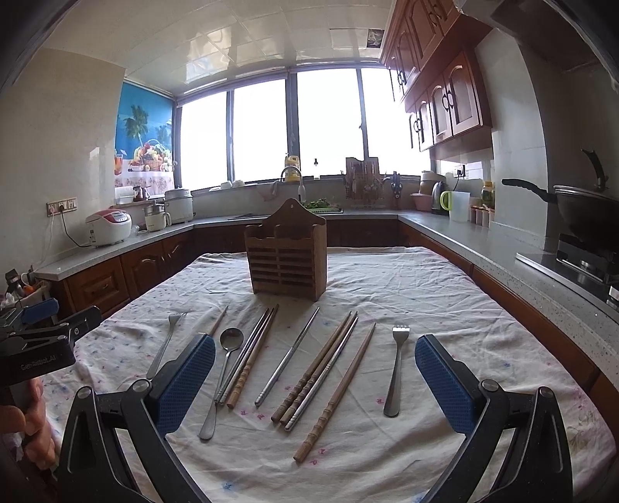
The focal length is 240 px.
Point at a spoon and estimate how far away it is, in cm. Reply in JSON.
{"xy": [222, 372], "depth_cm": 25.2}
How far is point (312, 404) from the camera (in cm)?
20.9
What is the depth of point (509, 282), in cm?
35.0
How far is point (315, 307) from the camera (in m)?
0.416
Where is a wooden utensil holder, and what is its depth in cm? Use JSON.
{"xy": [288, 257], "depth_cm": 43.5}
